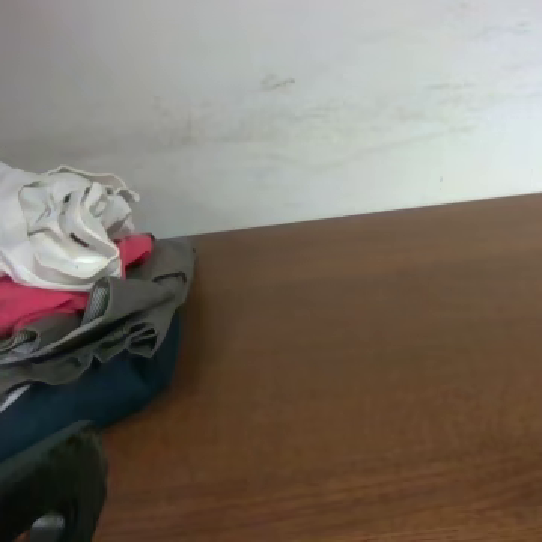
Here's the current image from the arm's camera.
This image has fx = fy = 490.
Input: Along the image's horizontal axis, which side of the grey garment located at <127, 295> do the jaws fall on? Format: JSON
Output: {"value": "right"}
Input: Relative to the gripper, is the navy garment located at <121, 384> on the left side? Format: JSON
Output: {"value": true}
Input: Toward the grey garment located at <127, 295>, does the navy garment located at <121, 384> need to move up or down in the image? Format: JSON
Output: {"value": "up"}
